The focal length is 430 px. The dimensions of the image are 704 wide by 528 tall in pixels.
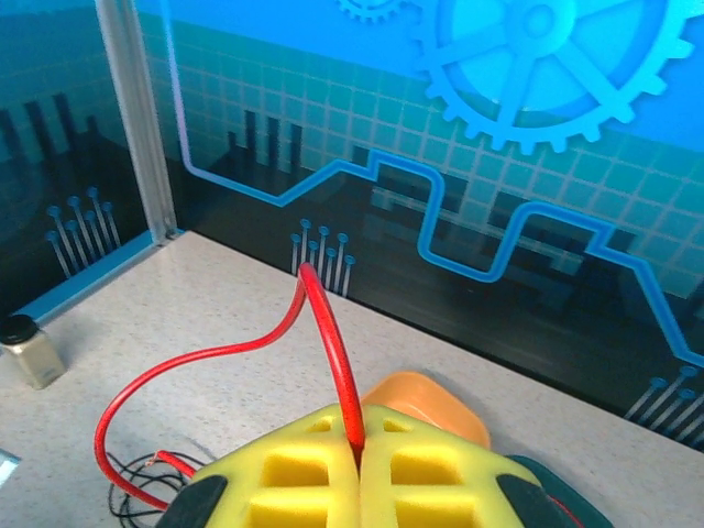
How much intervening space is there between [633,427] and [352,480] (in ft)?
2.482

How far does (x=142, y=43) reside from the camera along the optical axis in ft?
2.293

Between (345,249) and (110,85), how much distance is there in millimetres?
479

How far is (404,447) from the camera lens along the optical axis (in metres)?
0.072

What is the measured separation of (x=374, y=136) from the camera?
0.612 meters

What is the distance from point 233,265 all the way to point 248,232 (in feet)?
0.230

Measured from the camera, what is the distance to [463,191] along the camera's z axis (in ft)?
1.955

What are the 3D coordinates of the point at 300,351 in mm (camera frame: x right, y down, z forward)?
(-85, 134, 694)

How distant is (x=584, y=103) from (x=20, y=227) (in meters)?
0.805

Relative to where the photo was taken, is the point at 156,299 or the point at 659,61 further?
the point at 156,299

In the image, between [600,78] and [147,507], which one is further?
[147,507]

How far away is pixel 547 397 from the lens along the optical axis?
678mm

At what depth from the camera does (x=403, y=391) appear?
24.36 inches

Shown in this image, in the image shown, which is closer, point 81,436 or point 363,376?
point 81,436

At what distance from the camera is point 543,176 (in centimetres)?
53.9

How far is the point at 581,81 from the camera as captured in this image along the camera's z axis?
18.44 inches

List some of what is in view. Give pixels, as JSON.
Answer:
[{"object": "thin red wire", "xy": [221, 352]}]

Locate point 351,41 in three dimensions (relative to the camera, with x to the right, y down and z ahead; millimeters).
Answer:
(-3, -294, 555)
